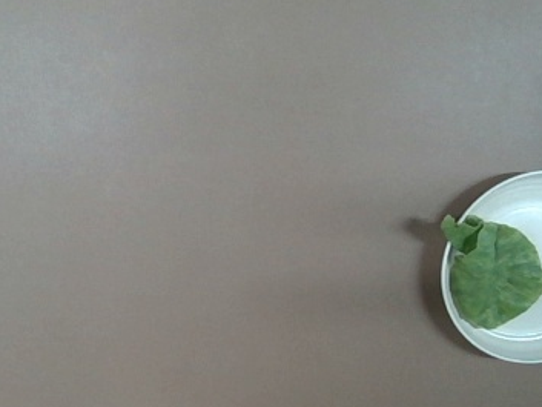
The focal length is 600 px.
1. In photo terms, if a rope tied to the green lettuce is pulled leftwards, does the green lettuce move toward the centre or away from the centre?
toward the centre
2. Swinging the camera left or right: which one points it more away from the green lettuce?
left
